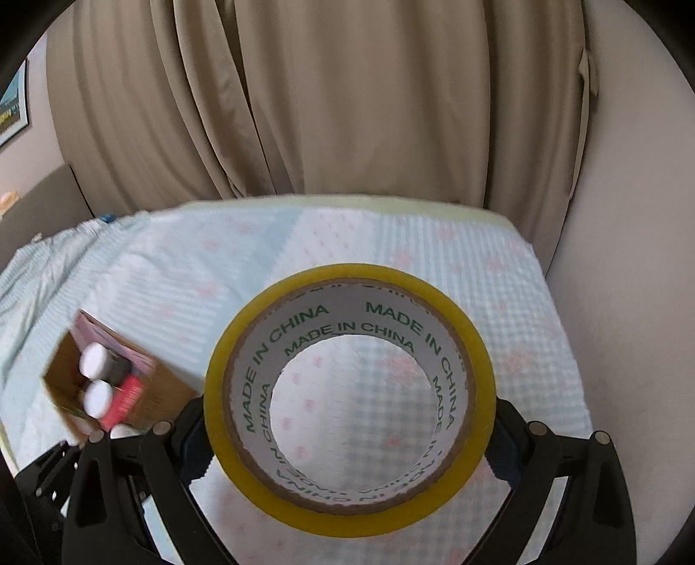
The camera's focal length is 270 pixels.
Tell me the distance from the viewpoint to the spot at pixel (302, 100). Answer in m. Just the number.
0.503
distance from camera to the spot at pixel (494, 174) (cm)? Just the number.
53.7
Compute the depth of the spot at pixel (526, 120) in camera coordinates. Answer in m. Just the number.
0.386
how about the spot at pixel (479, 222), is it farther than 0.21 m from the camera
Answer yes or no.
yes
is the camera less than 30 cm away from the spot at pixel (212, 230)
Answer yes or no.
no
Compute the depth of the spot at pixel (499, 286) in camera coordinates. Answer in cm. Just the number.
40.0
